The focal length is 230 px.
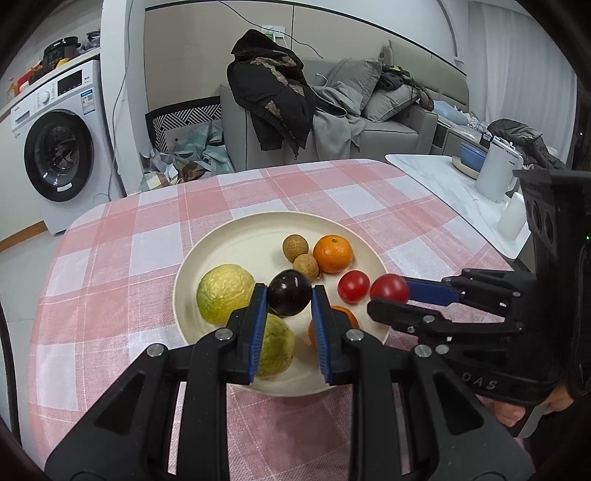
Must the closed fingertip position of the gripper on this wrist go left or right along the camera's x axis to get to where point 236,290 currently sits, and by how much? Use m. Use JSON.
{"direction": "left", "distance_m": 0.038}

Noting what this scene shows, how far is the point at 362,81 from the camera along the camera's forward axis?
3.605 feet

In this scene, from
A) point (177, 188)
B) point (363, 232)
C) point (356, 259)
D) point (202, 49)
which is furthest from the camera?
point (202, 49)

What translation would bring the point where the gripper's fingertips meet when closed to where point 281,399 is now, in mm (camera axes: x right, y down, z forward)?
(-5, 90, 4)

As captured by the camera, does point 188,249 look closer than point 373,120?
Yes

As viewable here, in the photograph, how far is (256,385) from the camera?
0.126 meters

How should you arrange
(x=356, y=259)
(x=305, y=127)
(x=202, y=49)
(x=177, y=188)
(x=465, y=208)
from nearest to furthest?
1. (x=356, y=259)
2. (x=177, y=188)
3. (x=465, y=208)
4. (x=305, y=127)
5. (x=202, y=49)

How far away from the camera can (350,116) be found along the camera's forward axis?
104.6 cm

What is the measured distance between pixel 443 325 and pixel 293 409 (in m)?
0.118

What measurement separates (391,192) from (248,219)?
26.4cm

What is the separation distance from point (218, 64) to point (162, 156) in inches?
29.01

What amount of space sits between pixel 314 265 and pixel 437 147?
66.68 inches

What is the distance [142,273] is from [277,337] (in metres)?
0.177

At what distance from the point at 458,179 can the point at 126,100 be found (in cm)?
145.5

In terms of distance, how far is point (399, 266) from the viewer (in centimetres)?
24.2

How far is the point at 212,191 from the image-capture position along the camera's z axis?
0.341m

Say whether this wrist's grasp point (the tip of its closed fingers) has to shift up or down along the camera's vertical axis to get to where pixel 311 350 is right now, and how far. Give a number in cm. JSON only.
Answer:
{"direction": "down", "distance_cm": 6.1}

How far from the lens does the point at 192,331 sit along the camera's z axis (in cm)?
15.6

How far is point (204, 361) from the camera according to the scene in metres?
0.063

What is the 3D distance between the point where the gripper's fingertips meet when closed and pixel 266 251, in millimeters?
115

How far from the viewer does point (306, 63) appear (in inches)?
50.95

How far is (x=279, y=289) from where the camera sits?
11.2 centimetres

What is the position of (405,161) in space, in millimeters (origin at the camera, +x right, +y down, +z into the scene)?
(437, -261, 746)

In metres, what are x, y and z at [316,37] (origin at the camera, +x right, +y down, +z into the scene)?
(0.200, -1.424, 1.213)

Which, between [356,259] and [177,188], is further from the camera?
[177,188]

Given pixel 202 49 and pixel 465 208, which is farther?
pixel 202 49

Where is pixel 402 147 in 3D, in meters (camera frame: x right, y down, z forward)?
(0.710, -0.529, 1.231)
